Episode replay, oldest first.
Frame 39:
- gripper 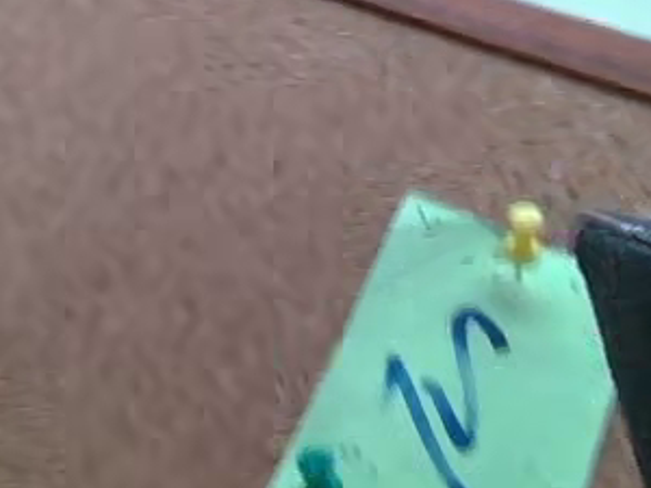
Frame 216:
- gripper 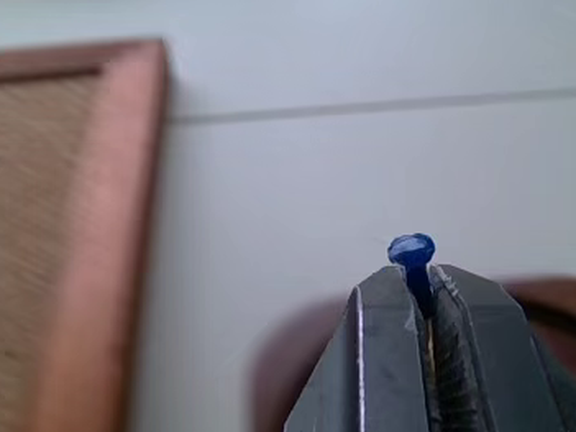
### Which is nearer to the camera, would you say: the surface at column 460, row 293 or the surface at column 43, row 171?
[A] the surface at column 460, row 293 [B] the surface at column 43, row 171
A

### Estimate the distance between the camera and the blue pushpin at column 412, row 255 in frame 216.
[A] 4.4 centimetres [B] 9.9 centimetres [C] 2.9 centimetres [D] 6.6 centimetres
B

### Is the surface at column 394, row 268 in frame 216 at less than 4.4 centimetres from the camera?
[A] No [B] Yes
A

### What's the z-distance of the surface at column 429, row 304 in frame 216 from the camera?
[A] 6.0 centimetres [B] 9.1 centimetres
B

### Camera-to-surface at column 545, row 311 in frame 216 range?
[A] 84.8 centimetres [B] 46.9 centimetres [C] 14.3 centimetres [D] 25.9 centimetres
C

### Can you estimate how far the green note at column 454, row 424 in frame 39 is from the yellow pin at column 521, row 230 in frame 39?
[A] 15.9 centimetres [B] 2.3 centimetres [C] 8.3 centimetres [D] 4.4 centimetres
D

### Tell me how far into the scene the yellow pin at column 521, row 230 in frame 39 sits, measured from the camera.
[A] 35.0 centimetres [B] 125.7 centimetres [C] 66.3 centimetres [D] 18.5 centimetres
D

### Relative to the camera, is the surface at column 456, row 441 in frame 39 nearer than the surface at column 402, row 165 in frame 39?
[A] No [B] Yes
B

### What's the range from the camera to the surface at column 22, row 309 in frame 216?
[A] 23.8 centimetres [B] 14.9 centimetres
B

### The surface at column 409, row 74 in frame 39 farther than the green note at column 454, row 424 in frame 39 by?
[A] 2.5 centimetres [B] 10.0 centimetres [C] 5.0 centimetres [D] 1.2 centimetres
C

